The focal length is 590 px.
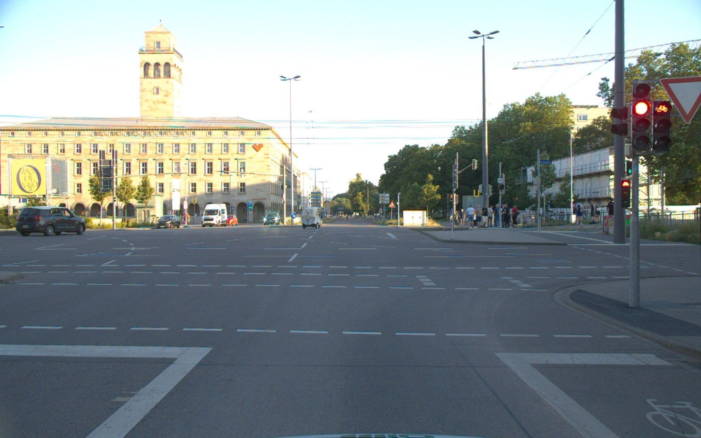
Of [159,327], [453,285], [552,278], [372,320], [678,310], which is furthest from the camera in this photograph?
[552,278]

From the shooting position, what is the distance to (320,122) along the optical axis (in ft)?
117

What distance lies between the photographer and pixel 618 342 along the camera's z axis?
7349 mm

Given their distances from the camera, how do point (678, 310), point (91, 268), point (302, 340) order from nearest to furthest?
1. point (302, 340)
2. point (678, 310)
3. point (91, 268)

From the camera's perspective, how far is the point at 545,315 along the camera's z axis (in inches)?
365

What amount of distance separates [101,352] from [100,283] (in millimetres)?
6569

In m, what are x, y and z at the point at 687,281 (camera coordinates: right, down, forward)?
(7.49, 1.42, 13.33)

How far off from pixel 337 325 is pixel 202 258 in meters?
11.4

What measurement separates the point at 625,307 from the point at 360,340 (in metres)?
5.09

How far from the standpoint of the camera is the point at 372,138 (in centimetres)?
3635

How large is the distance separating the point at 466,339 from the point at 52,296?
7.48m

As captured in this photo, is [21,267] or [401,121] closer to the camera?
[21,267]

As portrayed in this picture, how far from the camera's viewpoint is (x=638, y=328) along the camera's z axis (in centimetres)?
813

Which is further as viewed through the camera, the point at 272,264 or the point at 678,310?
the point at 272,264

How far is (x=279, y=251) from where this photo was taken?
21.4 metres

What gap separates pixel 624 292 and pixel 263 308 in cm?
722

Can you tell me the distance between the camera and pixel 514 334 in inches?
304

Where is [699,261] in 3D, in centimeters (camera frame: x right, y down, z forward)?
(1025, 131, 1760)

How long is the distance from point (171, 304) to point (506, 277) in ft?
26.5

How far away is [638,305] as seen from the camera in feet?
32.8

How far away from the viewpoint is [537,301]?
35.0 feet

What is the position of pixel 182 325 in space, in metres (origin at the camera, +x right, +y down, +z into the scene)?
(-2.37, 1.42, 8.01)

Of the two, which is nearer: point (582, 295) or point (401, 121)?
point (582, 295)
